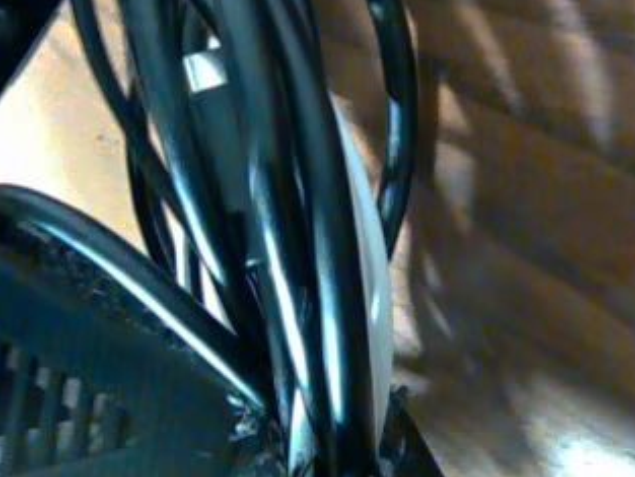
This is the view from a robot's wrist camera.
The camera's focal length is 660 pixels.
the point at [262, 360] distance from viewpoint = 0.087 meters
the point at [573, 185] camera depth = 0.080 meters
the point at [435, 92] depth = 0.094 meters
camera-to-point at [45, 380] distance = 0.090 meters
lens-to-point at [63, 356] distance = 0.090 meters
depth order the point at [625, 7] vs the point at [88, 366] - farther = the point at [88, 366]
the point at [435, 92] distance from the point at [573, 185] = 0.025 meters
